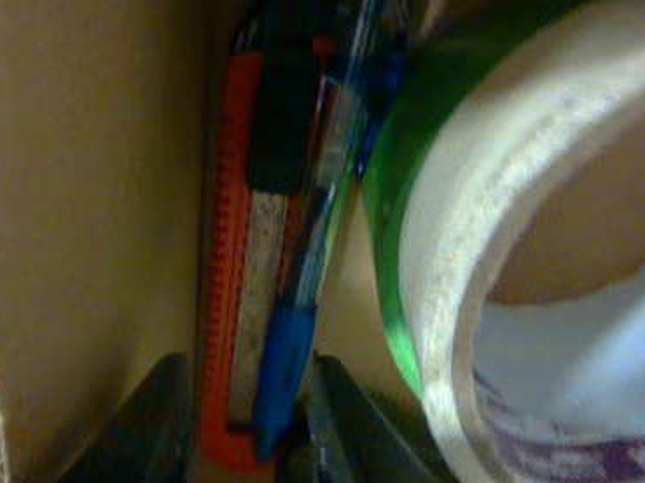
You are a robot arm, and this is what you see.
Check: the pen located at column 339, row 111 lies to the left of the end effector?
no
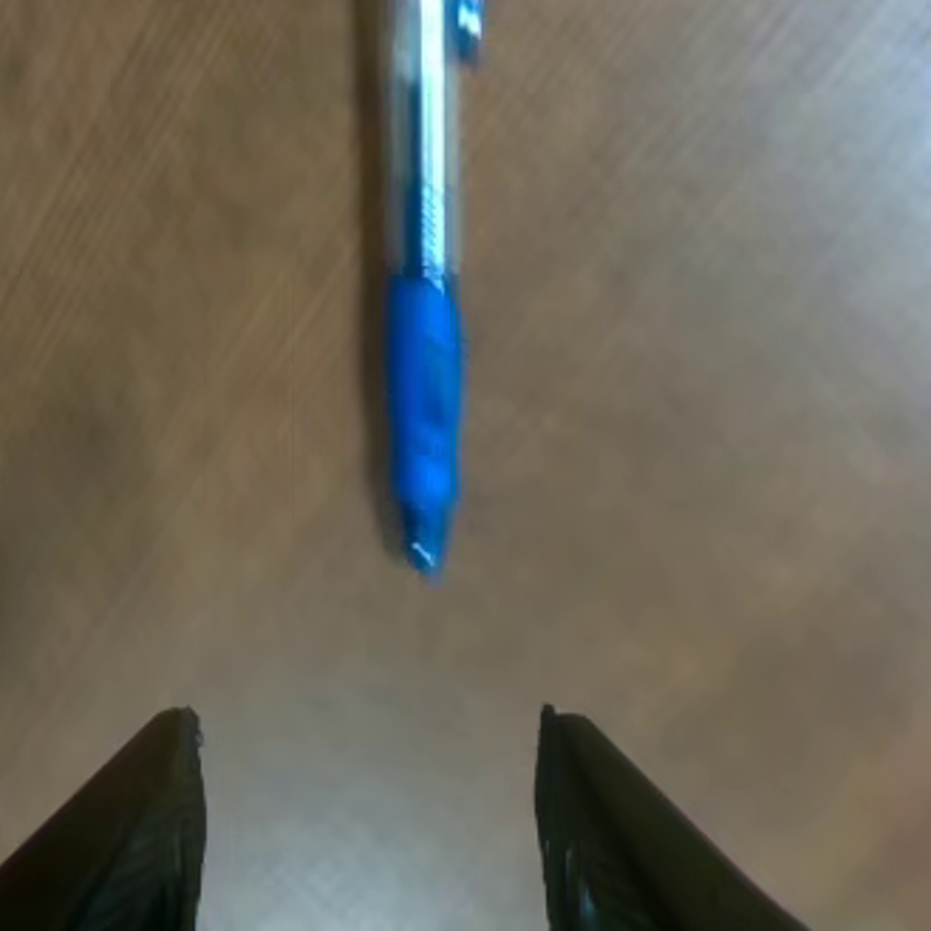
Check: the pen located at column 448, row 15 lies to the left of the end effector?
no
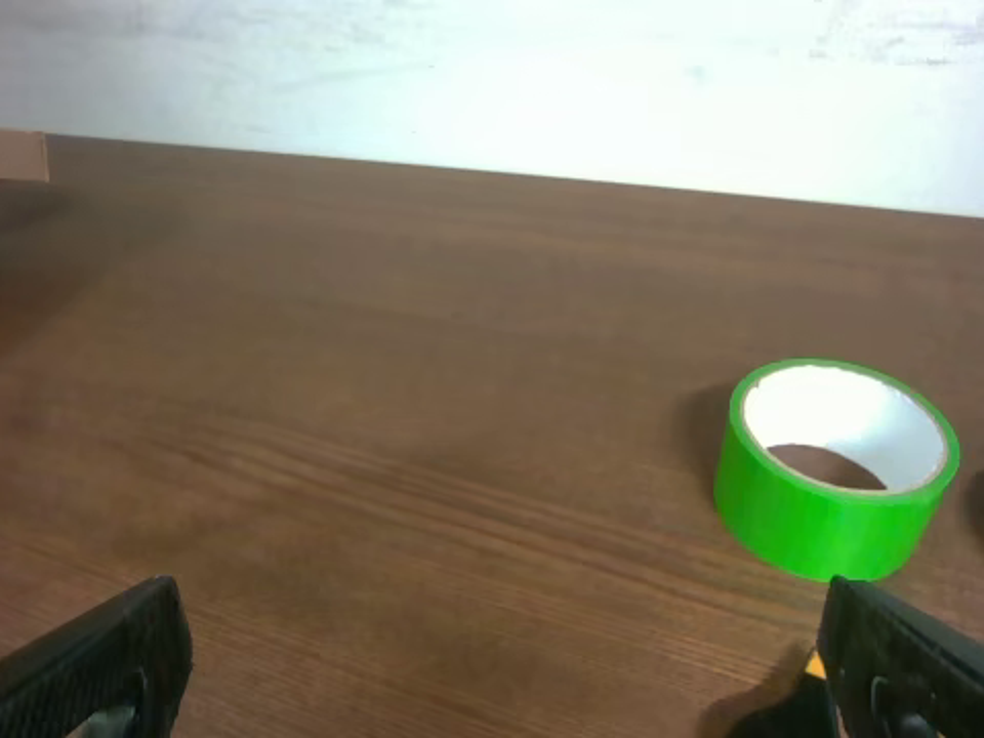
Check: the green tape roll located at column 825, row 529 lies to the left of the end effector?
no
